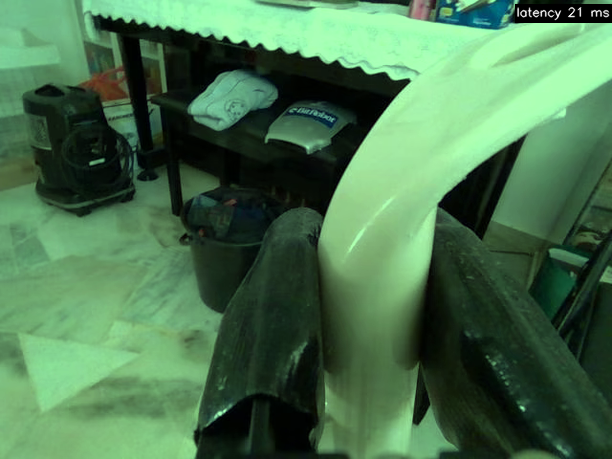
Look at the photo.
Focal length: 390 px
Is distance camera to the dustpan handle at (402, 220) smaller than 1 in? No
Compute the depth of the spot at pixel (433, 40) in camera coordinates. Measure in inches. Approx. 32.0 in
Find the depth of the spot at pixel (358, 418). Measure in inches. Approx. 3.3 in
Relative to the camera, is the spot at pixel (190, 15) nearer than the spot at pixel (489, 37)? No
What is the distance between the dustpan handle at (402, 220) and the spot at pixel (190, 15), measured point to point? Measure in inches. Approx. 48.7 in
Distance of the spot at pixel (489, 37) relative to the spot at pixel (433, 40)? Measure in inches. Approx. 33.2 in
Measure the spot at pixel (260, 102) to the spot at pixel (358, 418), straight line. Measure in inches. Approx. 44.0 in
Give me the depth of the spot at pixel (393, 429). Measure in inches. Approx. 3.4 in
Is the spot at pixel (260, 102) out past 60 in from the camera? No
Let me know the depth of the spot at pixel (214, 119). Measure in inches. Approx. 41.1 in
